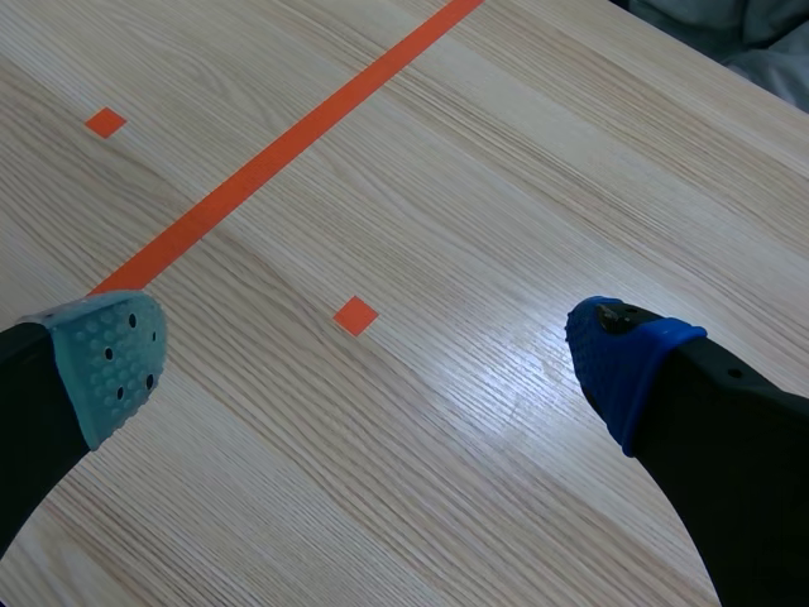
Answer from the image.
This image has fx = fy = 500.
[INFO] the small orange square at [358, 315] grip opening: 19 mm.
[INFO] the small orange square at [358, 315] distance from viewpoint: 298 mm.
